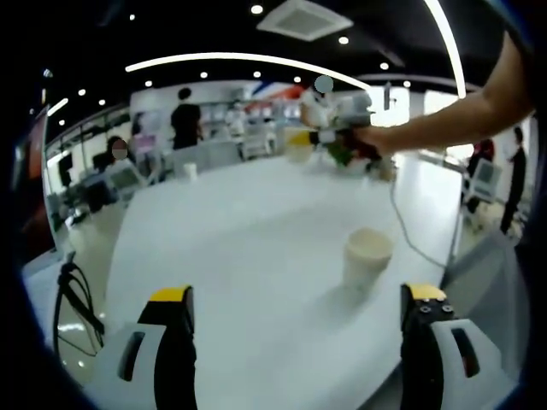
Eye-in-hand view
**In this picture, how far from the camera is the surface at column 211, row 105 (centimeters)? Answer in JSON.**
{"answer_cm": 467.2}

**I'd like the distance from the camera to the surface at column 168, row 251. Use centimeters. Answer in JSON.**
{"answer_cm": 38.9}

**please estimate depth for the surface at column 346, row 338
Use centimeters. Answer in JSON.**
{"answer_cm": 21.4}

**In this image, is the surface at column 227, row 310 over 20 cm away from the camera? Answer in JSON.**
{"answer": true}

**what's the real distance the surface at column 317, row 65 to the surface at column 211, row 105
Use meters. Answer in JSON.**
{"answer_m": 3.769}

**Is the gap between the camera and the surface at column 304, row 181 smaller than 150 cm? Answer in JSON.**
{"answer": true}

